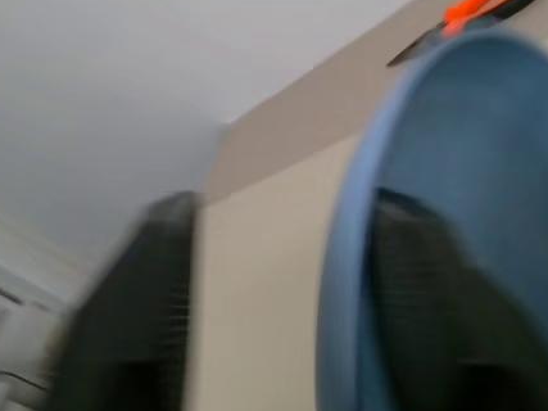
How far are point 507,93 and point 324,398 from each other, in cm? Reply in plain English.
That's roughly 12.1 cm.
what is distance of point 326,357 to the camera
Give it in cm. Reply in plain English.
Roughly 8.3 cm.
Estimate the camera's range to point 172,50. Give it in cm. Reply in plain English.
Roughly 75.5 cm from the viewpoint.
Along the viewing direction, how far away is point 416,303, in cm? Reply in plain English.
Looks like 7.1 cm.
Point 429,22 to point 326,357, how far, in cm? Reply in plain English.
Roughly 50.2 cm in a straight line.
